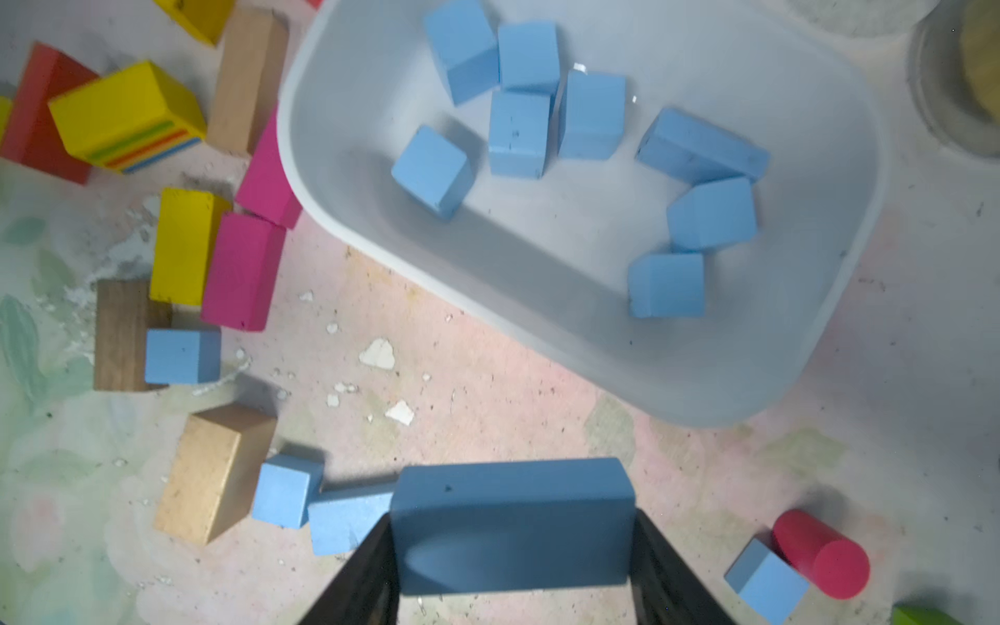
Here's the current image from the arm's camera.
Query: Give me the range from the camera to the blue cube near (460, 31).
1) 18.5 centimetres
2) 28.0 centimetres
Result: 1
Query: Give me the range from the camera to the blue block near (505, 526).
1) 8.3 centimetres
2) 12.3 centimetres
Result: 1
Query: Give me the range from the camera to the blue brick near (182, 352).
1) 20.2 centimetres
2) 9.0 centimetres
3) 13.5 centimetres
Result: 1
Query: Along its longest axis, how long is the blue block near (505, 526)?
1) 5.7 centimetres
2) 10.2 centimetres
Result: 1
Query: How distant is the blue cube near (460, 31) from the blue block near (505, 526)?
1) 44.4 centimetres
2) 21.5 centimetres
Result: 2
